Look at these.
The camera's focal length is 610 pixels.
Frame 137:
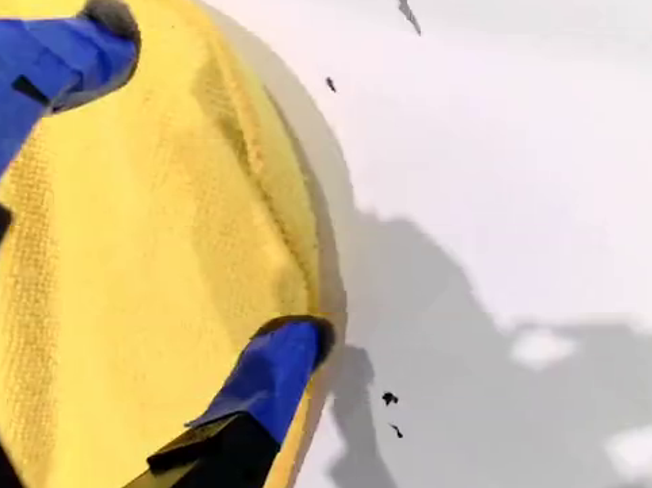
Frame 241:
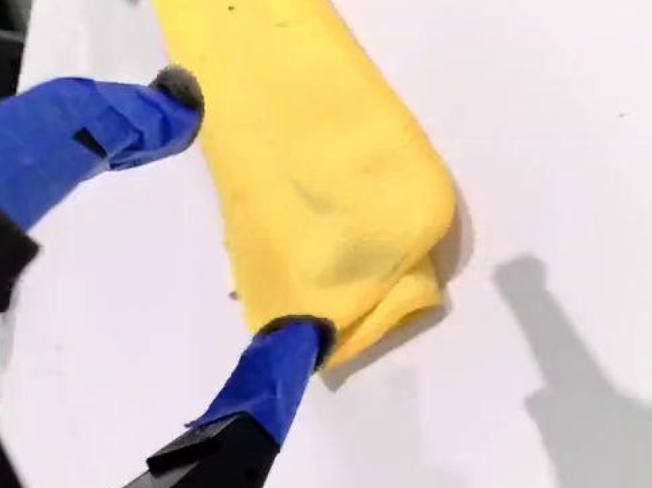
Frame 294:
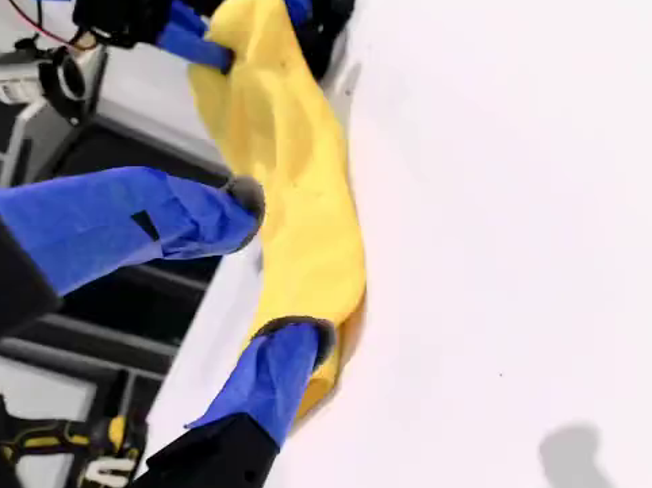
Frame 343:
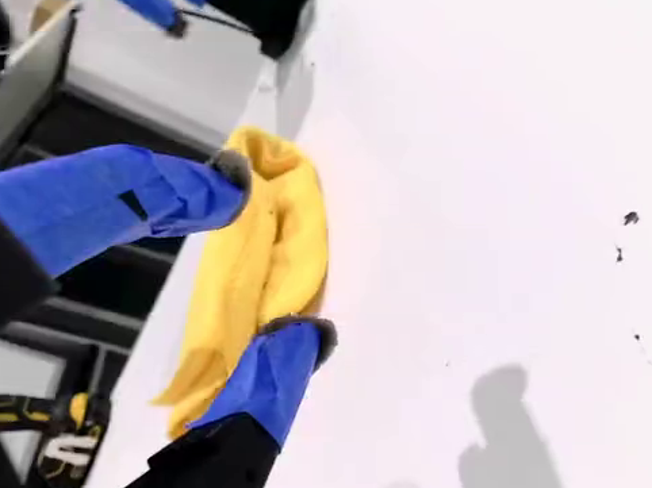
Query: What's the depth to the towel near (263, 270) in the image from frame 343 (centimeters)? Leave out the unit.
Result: 31.9
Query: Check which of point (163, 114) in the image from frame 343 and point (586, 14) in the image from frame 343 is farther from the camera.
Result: point (163, 114) in the image from frame 343
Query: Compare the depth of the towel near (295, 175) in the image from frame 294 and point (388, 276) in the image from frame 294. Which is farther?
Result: towel near (295, 175) in the image from frame 294
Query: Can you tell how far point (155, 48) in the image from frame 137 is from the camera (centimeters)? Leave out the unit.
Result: 15.3
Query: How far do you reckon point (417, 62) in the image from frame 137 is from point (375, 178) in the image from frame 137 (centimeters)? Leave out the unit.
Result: 2.6
